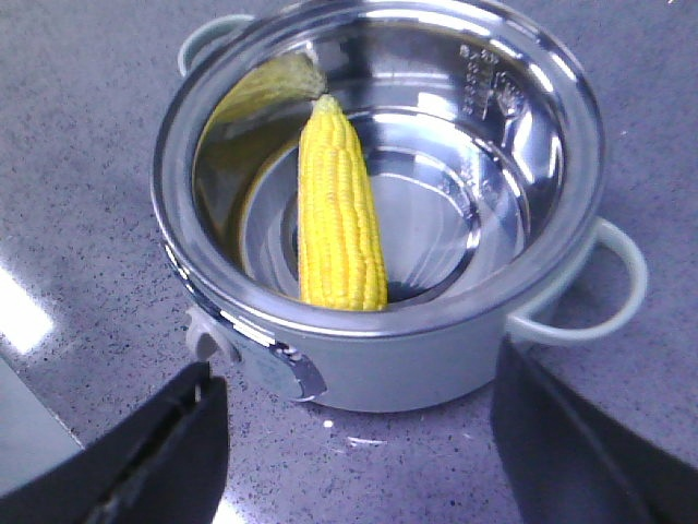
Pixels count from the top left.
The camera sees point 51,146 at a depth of 0.497 metres.
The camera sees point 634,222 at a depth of 0.397 metres.
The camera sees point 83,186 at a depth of 0.469 metres.
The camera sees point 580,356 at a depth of 0.351 metres.
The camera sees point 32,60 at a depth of 0.563 metres.
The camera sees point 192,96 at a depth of 0.316 metres.
